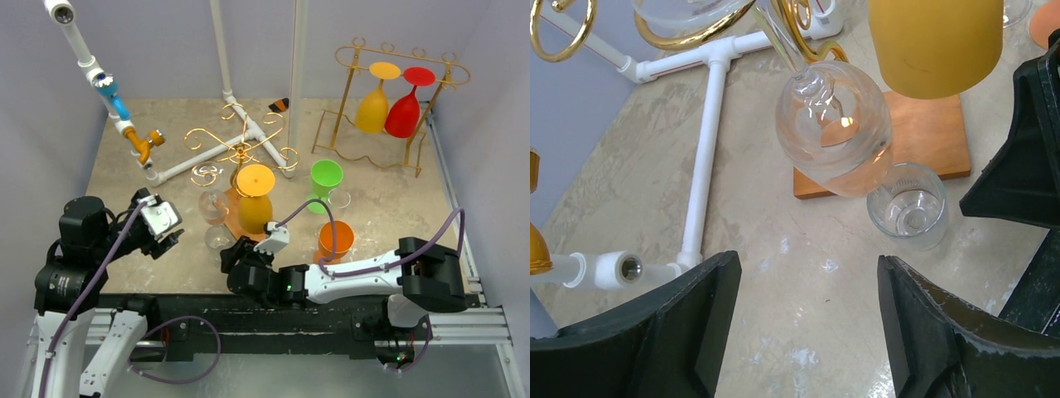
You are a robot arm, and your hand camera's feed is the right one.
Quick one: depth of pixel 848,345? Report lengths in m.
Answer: 0.393m
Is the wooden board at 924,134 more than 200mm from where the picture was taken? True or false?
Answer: true
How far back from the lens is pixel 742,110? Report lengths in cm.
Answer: 55.9cm
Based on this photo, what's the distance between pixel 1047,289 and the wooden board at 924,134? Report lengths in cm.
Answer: 20.6cm
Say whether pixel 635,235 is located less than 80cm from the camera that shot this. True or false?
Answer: true
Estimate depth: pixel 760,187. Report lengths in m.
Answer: 0.504m
